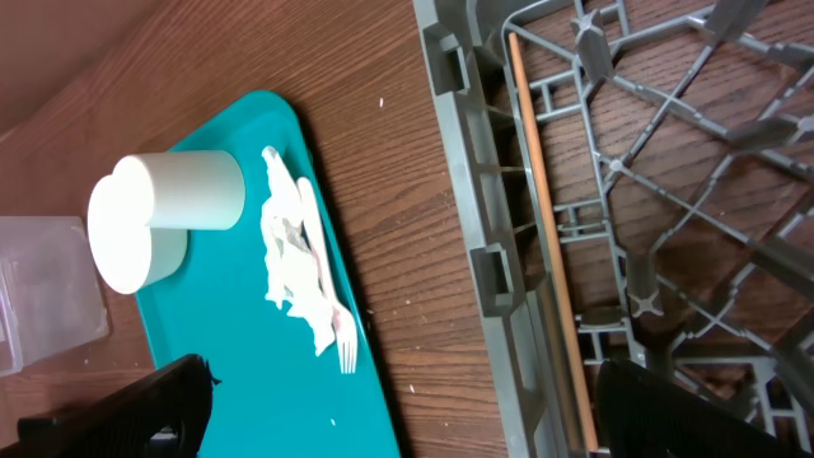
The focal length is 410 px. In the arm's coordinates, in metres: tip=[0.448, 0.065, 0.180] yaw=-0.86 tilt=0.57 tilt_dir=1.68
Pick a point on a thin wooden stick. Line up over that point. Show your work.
Thin wooden stick: pixel (551, 239)
Spot straight below the gripper: (511, 282)
Gap right in the image: about 0.007 m
Gap up in the image: about 0.011 m
Image right, in the arm's axes = (cos(yaw), sin(yaw)) = (cos(-0.86), sin(-0.86)) = (0.652, -0.758)
Image up, in the arm's axes = (-sin(yaw), cos(yaw)) = (0.758, 0.652)
Move = gap right * image right + gap up * image up = 0.007 * (0.652, -0.758) + 0.011 * (0.758, 0.652) = (0.013, 0.002) m
New position = tip + move = (0.448, 0.065) + (0.013, 0.002) = (0.461, 0.067) m
Length of the move = sqrt(0.013^2 + 0.002^2) = 0.013 m
Already lined up (within 0.02 m)? 0.013 < 0.02, so yes
